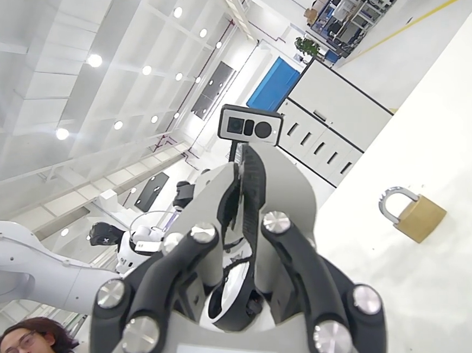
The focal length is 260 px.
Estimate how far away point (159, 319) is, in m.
0.061
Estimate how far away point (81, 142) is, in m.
4.570
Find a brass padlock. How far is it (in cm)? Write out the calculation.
Position in the image: (422, 215)
Edge pixels: (397, 229), (420, 195)
Size in pixels = √((420 − 397)² + (229 − 195)²) = 41 px
Physical size ≈ 4.2 cm
Depth = focal length × physical size ÷ size in pixels = 260 × 4.2 ÷ 41 = 26.6 cm
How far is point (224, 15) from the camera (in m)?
6.227
